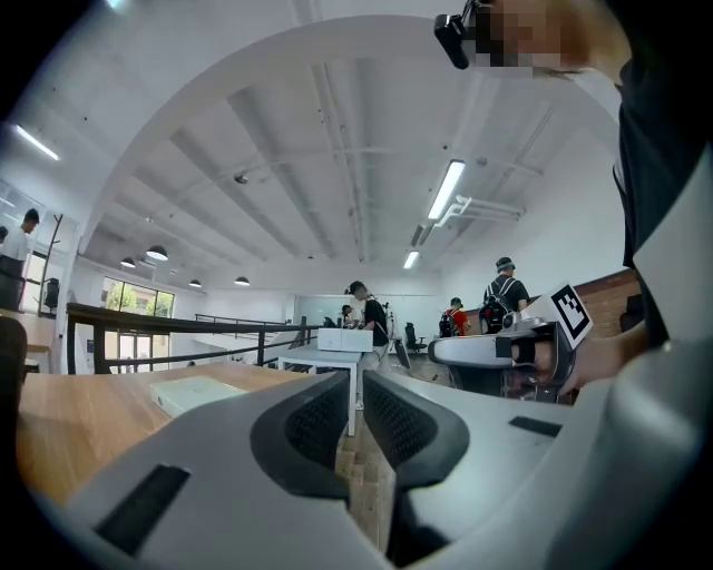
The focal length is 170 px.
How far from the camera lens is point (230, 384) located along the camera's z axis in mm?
638

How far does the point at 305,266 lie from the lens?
6.67 m

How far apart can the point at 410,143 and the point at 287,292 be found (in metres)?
6.17

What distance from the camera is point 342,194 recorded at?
3.29 meters

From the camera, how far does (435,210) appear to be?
8.227ft

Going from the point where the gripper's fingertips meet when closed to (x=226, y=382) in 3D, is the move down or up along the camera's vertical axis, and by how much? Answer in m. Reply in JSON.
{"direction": "down", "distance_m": 0.426}

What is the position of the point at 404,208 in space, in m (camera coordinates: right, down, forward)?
(1.096, -1.737, 3.481)

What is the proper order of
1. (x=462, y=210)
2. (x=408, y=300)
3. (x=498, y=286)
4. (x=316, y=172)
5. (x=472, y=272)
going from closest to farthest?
(x=498, y=286) → (x=462, y=210) → (x=316, y=172) → (x=472, y=272) → (x=408, y=300)

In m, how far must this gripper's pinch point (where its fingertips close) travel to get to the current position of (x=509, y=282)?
1.15

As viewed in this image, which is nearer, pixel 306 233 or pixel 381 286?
pixel 306 233

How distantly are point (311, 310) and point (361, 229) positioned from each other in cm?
393.4

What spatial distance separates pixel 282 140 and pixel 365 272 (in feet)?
16.50

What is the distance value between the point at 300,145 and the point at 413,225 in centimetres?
313.6

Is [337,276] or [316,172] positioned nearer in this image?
[316,172]

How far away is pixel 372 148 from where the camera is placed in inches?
71.75

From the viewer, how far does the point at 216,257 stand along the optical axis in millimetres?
5494

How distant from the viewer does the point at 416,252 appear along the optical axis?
4168 mm

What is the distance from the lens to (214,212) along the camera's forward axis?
360.7 centimetres

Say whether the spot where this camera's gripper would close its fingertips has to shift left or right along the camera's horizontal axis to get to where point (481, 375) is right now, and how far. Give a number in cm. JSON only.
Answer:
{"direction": "right", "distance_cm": 11.4}

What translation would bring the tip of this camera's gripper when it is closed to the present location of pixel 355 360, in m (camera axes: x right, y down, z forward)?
(-0.005, 0.666, 1.455)

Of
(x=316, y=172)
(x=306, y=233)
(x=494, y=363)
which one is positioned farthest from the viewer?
(x=306, y=233)

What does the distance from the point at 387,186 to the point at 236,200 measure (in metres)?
3.41

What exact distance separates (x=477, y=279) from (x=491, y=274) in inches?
22.19

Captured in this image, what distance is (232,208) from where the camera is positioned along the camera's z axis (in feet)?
11.88

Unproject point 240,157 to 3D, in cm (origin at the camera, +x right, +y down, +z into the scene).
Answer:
(-208.3, -233.5, 224.2)

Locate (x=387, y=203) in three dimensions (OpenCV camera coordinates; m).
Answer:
(0.674, -1.791, 3.366)

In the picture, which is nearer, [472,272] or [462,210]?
[462,210]
